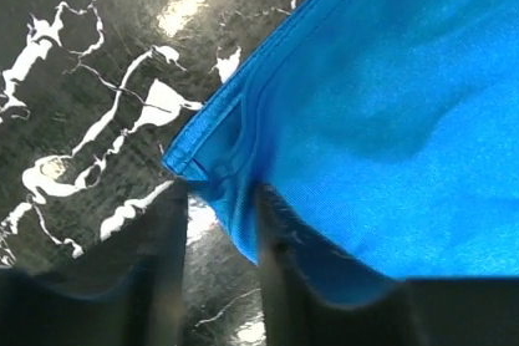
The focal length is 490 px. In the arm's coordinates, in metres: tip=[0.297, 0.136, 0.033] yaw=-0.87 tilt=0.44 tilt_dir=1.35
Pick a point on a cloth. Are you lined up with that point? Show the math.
Cloth: at (432, 110)
Where the gripper would land: (232, 172)
Offset right in the image ~ 0.056 m
Offset up in the image ~ 0.030 m
Image right, in the arm's axes = (cos(yaw), sin(yaw)) = (cos(-0.87), sin(-0.87)) = (0.645, -0.764)
Image up, in the arm's axes = (-sin(yaw), cos(yaw)) = (0.764, 0.645)
Move = offset right * image right + offset up * image up = 0.056 * (0.645, -0.764) + 0.030 * (0.764, 0.645) = (0.059, -0.023) m
Target = tip + move = (0.297, 0.136) + (0.059, -0.023) = (0.356, 0.113) m
Length of the move = sqrt(0.059**2 + (-0.023)**2) = 0.063 m
Lined up (within 0.02 m)? 0.063 >= 0.02, so no
